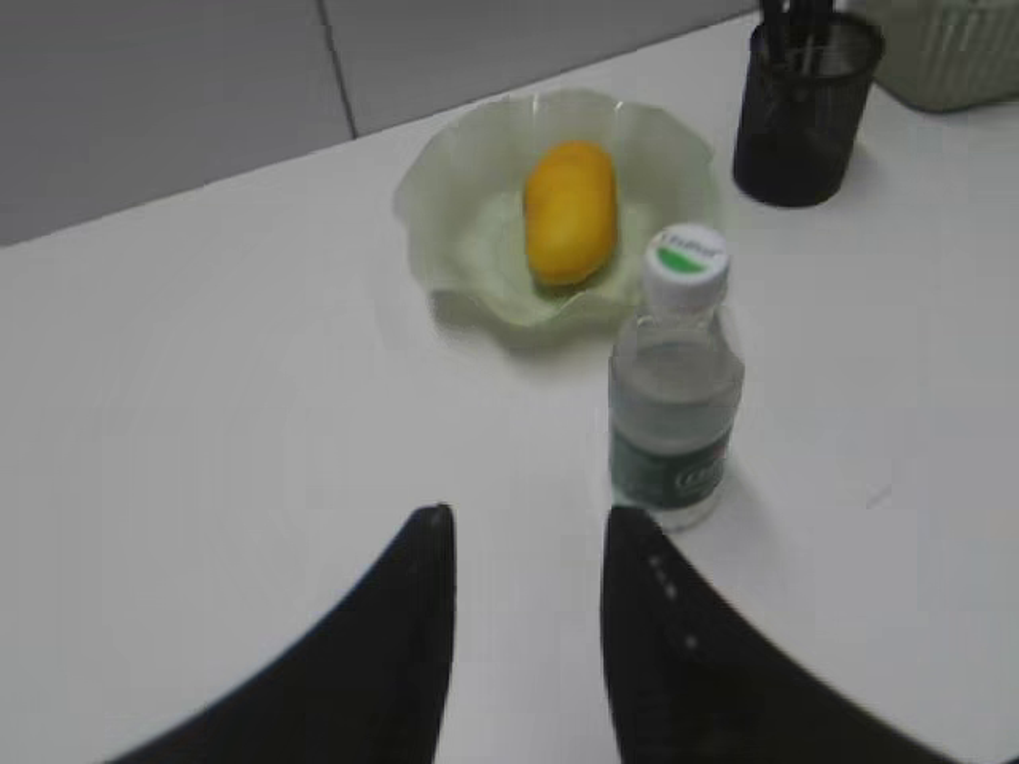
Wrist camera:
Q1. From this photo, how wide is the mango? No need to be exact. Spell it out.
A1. six centimetres

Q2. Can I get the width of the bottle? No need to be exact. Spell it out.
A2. five centimetres

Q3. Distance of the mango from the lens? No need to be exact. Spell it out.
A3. fifty-one centimetres

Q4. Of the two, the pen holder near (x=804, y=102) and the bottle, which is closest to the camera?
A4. the bottle

